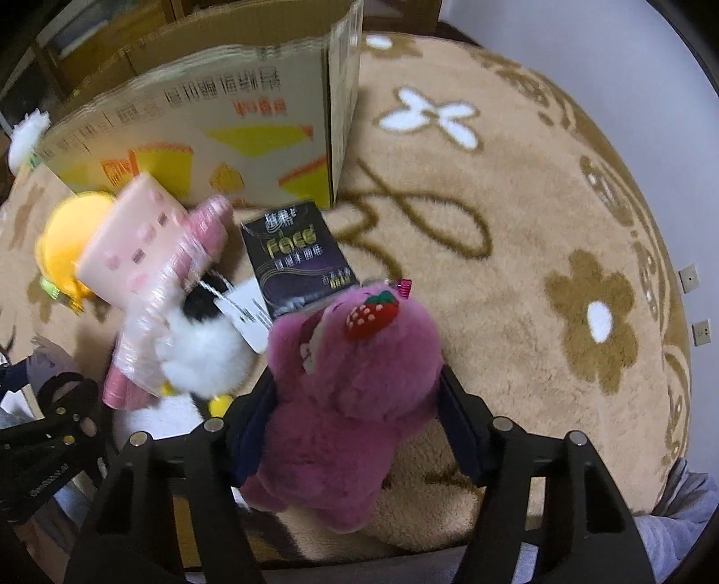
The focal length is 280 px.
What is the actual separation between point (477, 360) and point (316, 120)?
0.151 m

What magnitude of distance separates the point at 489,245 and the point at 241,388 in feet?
0.581

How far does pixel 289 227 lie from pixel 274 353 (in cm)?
7.2

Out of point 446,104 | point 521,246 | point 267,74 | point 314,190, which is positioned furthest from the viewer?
point 446,104

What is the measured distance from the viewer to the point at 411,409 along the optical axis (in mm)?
93

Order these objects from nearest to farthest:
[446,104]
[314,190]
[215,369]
[215,369]
[314,190]
[446,104]

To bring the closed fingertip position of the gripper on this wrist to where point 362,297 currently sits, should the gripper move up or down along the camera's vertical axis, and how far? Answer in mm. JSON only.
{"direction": "up", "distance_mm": 37}

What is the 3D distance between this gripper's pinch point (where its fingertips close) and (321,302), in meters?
0.040

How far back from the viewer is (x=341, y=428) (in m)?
0.084

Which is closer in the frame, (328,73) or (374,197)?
(328,73)

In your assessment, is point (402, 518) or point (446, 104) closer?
point (402, 518)

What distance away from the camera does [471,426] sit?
0.071m

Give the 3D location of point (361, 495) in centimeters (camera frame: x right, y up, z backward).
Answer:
(0.1, -6.9, -7.9)

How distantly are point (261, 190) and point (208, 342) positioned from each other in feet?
0.302

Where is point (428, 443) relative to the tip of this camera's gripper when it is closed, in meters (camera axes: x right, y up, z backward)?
(0.039, -0.046, -0.010)

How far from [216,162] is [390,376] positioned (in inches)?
5.42

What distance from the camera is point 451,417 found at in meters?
0.085

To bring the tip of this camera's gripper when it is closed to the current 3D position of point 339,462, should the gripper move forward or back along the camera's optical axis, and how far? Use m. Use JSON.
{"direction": "back", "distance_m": 0.050}

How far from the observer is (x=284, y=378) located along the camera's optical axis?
0.330 feet

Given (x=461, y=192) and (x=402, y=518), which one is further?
(x=461, y=192)

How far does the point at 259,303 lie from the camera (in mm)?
146

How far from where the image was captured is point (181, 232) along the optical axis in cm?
12.6

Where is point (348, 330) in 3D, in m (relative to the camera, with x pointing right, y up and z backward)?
(-0.003, -0.010, -0.084)

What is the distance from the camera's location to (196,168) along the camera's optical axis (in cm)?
12.7

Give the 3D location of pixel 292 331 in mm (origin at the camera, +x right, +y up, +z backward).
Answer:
(-27, -13, -109)

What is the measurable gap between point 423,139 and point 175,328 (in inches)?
8.35

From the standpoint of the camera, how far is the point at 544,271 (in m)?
0.166
